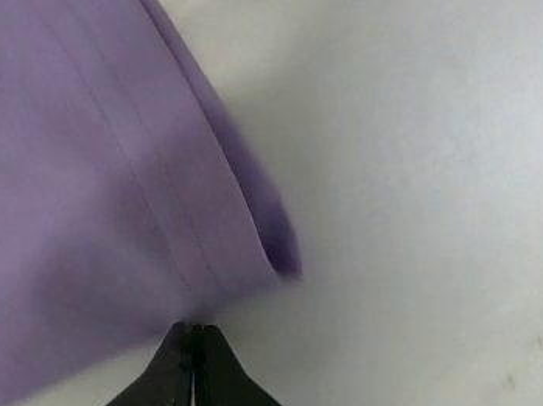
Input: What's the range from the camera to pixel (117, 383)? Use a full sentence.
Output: Seen from the camera, pixel (117, 383) lies at a depth of 6.0 inches.
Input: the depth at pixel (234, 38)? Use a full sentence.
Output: Measured from the camera, pixel (234, 38) is 4.8 inches away.
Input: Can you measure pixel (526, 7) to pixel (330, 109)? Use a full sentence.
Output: The vector from pixel (526, 7) to pixel (330, 109) has a length of 1.5 inches.
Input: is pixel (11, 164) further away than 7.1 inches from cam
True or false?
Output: false
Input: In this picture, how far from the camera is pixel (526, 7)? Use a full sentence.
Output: Along the camera's viewing axis, pixel (526, 7) is 4.7 inches out.
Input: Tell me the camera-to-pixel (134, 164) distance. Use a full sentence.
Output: Pixel (134, 164) is at a depth of 5.1 inches.
